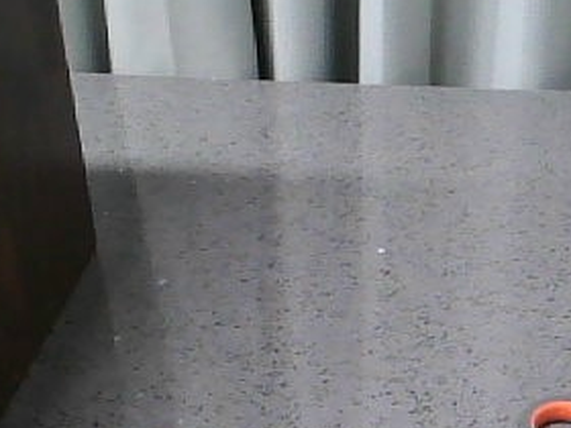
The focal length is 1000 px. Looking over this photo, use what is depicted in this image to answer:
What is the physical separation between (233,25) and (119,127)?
0.126 m

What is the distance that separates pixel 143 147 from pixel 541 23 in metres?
0.301

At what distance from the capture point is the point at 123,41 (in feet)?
2.595

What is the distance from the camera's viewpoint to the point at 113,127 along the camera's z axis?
711 millimetres

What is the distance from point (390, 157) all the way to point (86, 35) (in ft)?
0.926

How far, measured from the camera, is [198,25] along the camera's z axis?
0.766 meters

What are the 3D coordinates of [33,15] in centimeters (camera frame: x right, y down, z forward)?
(-10.8, -8.6, 46.5)

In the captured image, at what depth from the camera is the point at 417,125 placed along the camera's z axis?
707mm

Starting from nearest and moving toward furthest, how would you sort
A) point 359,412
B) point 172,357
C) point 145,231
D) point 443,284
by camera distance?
point 359,412 < point 172,357 < point 443,284 < point 145,231

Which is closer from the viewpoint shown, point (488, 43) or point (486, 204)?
point (486, 204)

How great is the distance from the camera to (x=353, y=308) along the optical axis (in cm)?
51.0

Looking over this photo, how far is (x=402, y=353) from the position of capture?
1.559 feet

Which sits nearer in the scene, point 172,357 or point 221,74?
point 172,357

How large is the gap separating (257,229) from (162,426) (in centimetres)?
17.4

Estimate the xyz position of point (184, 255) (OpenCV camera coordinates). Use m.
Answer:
(-0.055, 0.023, 0.564)

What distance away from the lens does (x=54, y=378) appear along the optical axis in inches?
18.52

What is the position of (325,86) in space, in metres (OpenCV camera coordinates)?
(0.031, -0.097, 0.771)

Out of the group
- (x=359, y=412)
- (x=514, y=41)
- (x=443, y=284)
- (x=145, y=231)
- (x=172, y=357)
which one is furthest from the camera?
(x=514, y=41)

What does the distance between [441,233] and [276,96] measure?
228 mm

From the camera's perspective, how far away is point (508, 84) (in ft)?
2.498

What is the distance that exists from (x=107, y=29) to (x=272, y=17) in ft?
0.430

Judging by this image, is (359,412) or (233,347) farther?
(233,347)

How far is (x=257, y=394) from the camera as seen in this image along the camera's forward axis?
0.453 m
